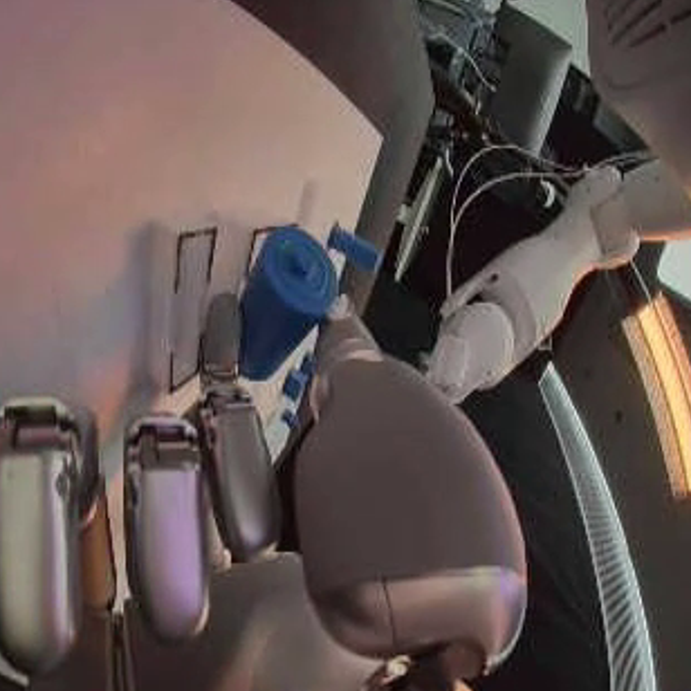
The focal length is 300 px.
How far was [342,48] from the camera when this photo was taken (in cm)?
15.7

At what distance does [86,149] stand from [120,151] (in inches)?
0.42

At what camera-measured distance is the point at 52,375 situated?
0.200ft

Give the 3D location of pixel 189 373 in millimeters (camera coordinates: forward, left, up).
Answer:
(117, 66, -9)

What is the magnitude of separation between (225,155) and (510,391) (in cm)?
282.9

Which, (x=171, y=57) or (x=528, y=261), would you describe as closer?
(x=171, y=57)

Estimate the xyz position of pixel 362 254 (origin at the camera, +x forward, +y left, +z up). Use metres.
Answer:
(0.230, -0.014, 0.055)

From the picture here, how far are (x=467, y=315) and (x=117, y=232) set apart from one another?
384 millimetres

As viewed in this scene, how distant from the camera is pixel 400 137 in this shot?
15.19 inches

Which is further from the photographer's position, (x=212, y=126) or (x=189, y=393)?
(x=189, y=393)

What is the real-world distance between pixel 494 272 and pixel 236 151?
39.1cm

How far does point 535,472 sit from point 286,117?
2261 millimetres

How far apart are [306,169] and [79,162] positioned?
133 millimetres

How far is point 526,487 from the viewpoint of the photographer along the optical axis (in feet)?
5.39

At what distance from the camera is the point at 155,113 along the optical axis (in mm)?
68

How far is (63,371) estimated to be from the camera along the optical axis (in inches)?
2.55

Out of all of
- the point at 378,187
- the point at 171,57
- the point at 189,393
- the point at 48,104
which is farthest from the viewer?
the point at 378,187

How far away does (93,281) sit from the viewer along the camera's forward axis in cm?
6.8

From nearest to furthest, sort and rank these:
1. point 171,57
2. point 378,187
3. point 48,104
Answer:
1. point 48,104
2. point 171,57
3. point 378,187

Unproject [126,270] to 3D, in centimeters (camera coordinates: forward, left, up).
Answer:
(7.9, 6.9, 2.1)

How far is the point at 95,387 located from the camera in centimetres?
7.9

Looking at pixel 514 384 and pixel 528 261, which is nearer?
pixel 528 261

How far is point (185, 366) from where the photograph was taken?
11.4 cm
